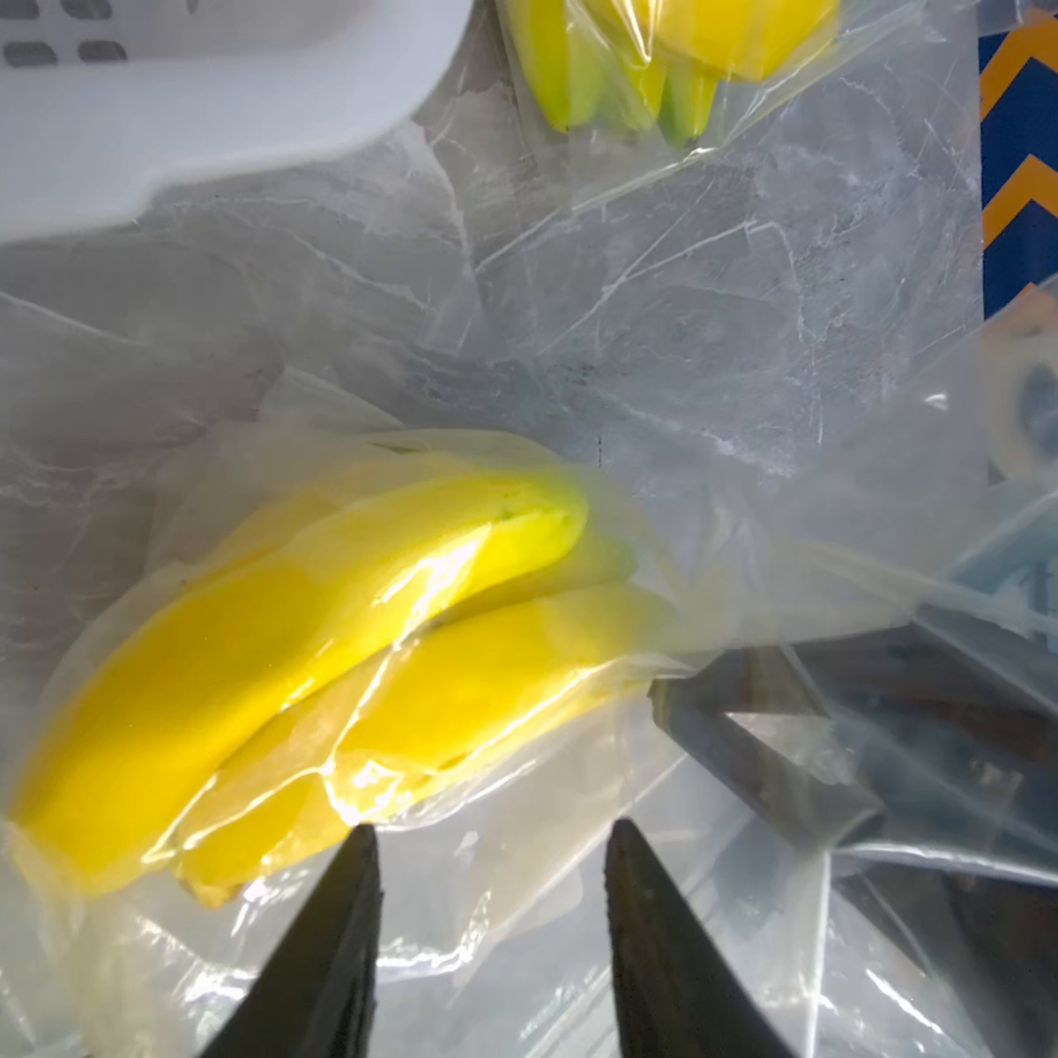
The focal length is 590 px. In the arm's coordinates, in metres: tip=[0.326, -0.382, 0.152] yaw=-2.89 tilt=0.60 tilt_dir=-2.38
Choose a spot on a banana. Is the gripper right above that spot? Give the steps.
Banana: pixel (454, 699)
Spot straight below the gripper: (394, 722)
Gap right in the image ≈ 0.015 m
Gap up in the image ≈ 0.002 m
Image right, in the arm's axes = (cos(yaw), sin(yaw)) = (cos(-2.89), sin(-2.89)) = (-0.969, -0.249)
Image up, in the arm's axes = (-sin(yaw), cos(yaw)) = (0.249, -0.969)
Move = gap right · image right + gap up · image up = 0.015 · (-0.969, -0.249) + 0.002 · (0.249, -0.969) = (-0.014, -0.006) m
New position = tip + move = (0.326, -0.382) + (-0.014, -0.006) = (0.312, -0.388) m
Length of the move = √((-0.014)² + (-0.006)²) = 0.015 m
Lined up (within 0.02 m)? 0.015 < 0.02, so yes
